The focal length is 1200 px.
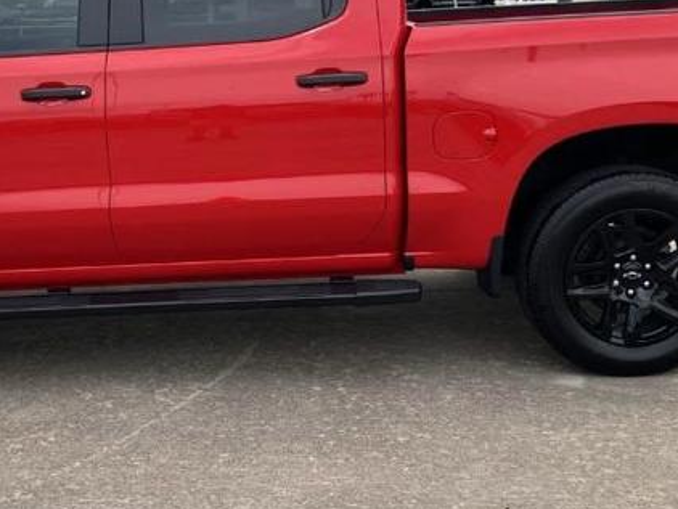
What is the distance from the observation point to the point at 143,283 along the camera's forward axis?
4.88 metres

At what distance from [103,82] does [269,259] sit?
0.98 m

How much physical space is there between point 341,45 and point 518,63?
698 millimetres

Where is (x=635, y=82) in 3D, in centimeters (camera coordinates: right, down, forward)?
(115, -68, 483)

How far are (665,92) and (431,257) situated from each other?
112cm

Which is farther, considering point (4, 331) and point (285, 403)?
point (4, 331)

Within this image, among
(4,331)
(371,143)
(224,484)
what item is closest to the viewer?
(224,484)

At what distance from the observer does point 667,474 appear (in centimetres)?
420

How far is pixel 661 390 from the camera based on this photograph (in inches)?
198

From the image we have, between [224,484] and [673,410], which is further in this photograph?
[673,410]

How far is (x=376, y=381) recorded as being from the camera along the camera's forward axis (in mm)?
5090

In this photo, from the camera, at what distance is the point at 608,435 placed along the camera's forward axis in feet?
14.9

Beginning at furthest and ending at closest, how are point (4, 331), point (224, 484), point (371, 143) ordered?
point (4, 331)
point (371, 143)
point (224, 484)

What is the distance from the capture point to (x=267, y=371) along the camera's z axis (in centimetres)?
519

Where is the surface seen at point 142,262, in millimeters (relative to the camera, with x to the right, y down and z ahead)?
(-792, 34, 4809)

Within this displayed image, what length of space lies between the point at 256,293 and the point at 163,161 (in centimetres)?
67

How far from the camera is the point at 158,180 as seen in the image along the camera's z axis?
15.3ft

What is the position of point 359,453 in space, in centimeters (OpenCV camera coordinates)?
(6, 70, 432)

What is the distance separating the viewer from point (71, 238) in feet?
15.4

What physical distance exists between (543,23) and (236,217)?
144 cm

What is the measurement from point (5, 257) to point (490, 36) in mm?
2115

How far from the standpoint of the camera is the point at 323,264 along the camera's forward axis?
4953 millimetres

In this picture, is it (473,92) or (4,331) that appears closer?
(473,92)
